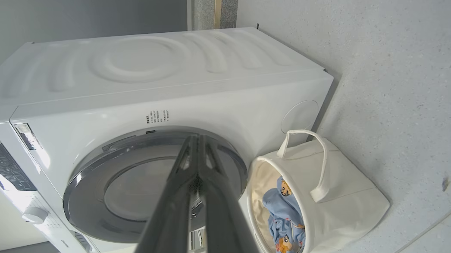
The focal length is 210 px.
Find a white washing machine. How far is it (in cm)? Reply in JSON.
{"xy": [72, 125], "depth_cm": 43.2}
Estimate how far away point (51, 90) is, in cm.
44.6
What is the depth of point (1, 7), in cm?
91.1
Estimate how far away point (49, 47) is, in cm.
63.5
